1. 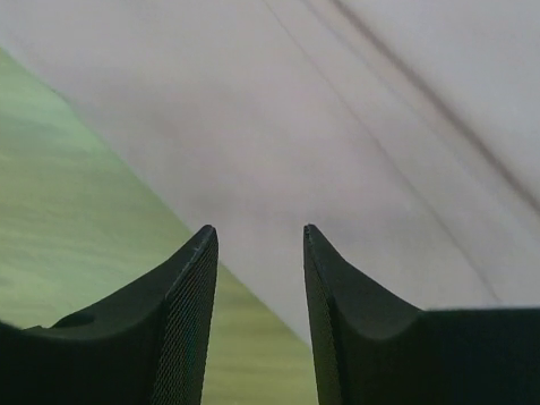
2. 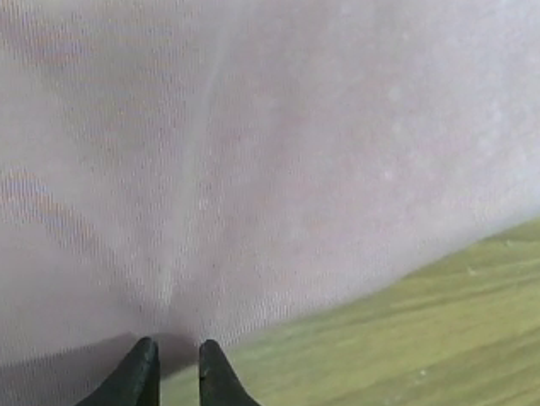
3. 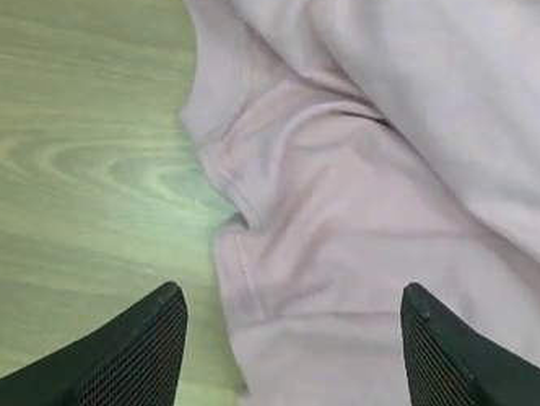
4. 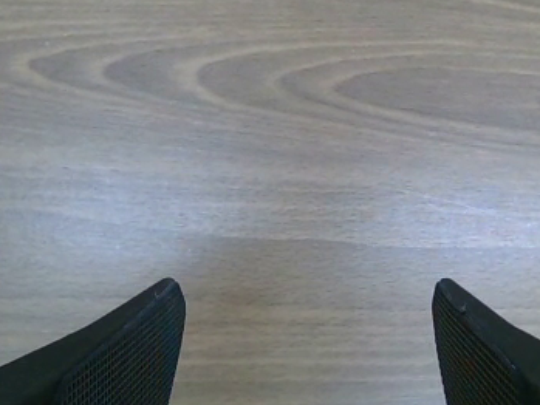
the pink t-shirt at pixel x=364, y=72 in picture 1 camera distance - 21.7 centimetres
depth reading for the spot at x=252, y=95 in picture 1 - 21.9 centimetres
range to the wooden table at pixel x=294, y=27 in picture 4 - 25.5 centimetres
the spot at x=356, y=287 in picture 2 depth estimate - 18.3 centimetres
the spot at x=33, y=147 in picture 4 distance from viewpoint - 24.0 centimetres
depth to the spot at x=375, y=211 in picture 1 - 22.7 centimetres
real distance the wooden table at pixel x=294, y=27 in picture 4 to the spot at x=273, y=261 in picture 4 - 9.8 centimetres
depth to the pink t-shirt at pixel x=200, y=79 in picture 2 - 14.8 centimetres
